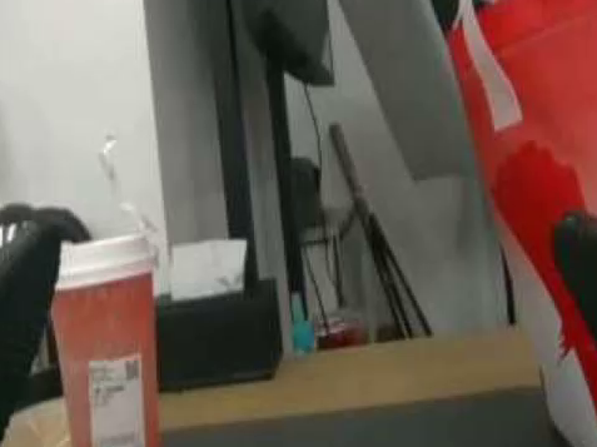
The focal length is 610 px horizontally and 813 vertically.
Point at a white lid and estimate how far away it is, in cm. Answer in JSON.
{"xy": [127, 256], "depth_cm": 44.3}
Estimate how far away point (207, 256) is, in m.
0.958
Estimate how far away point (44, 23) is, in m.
1.057
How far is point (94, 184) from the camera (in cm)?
104.7
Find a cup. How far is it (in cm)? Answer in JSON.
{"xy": [102, 312], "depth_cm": 43.1}
